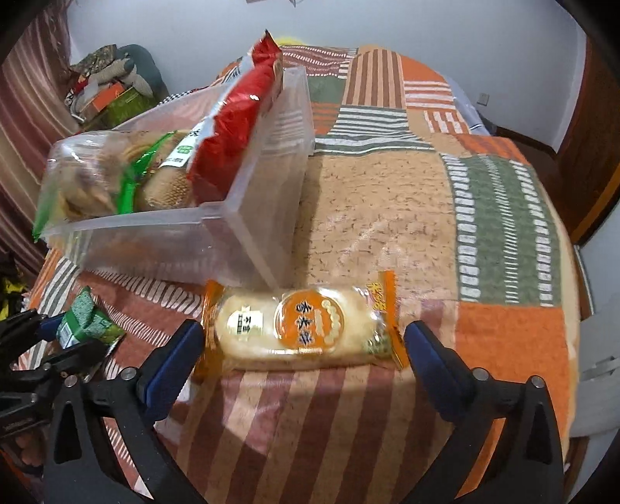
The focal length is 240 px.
### Tell me the distance from the viewpoint to point [204, 142]. Measure in cm.
It's 6.8 cm away.

### what is distance of point [366, 312] to the camera
Measure in cm.
Maybe 10.5 cm.

### Find the depth of point [219, 254]. Measure in cm.
That's 9.6 cm.

